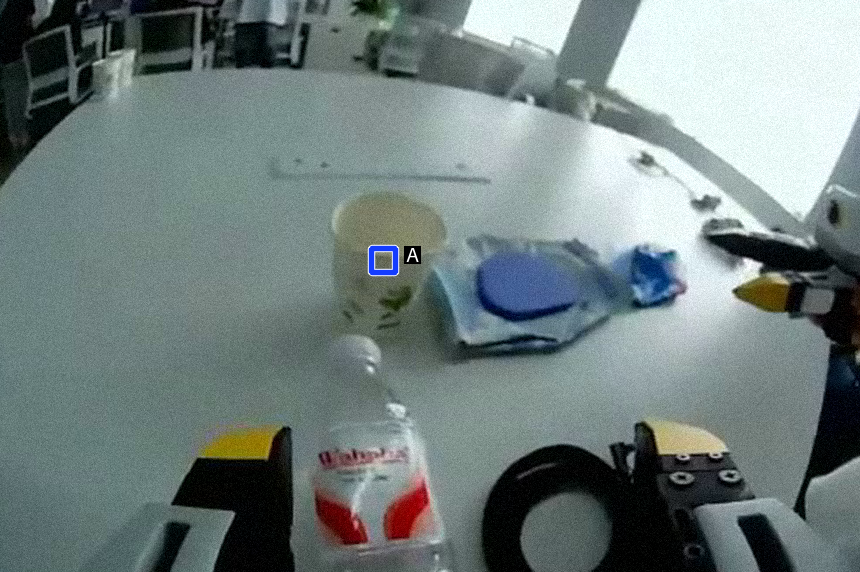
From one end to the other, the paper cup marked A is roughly 3.5 inches.
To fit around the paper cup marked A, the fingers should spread 2.3 inches.
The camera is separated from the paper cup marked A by 7.7 inches.
